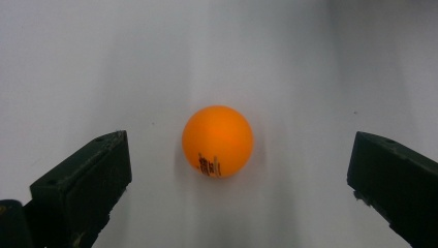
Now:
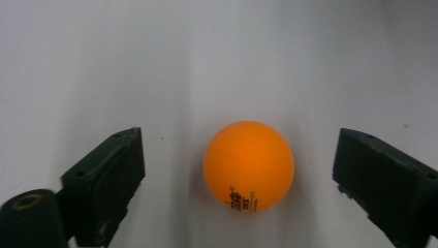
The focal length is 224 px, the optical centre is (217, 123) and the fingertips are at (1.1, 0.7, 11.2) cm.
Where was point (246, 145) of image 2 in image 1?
[211, 121]
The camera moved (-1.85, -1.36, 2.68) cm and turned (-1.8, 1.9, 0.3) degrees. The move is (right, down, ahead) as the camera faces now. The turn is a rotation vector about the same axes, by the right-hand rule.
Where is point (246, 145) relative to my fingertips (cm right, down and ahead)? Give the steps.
Match in image 1: (211, 121)
Lens distortion: small
With the camera's turn undone = (211, 121) rotated by (1.8, -1.9, -0.3) degrees = (204, 114)
Parallax in x = 204 − 246 = -42 px
Pixels from centre = 204 − 217 = -13 px
Depth = (focal length × move right − pixels from centre × move ahead) / parallax = (224 × (-1.85) − (-13) × 2.68) / (-42) = (-414.4 − (-34.84)) / (-42) = -379.56 / (-42) = 9.0 cm
Right of the camera = (x − centre x) × depth / focal length = (246 − 217) × 9.0 / 224 = 1.2 cm
Down from the camera = (y − centre y) × depth / focal length = (145 − 123) × 9.0 / 224 = 0.9 cm
From the fingertips = (right, down, depth) − fingertips = (1.2, 0.9, 9.0) − (1.1, 0.7, 11.2) = (0.1, 0.2, -2.2) cm
If I closed now, would that point be between the fingertips? yes
